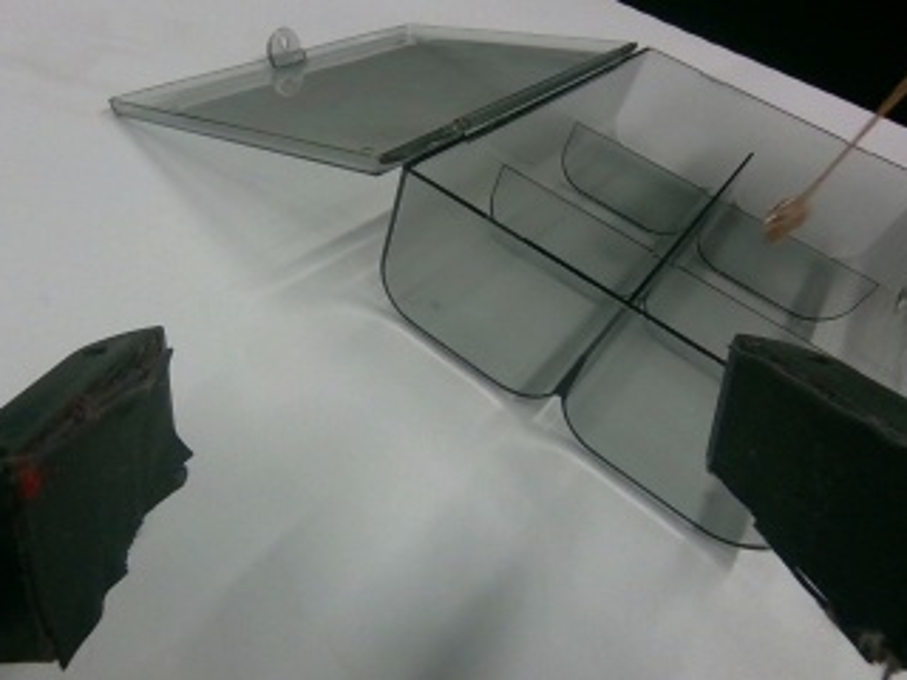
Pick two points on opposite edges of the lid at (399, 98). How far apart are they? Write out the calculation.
True span ≈ 15.6 cm
Endpoints: (114, 105), (554, 95)
Span in pixels = √((554 - 114)² + (105 - 95)²) = 440 px
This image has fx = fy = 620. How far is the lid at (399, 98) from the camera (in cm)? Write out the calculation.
Distance from the camera = focal length × true span / span in pixels = 620 × 15.6 / 440 = 22.0 cm
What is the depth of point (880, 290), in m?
0.20
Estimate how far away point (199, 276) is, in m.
0.17
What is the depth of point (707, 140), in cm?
26.6
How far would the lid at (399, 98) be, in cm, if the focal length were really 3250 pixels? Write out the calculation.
Distance from the camera = focal length × true span / span in pixels = 3250 × 15.6 / 440 = 115.2 cm
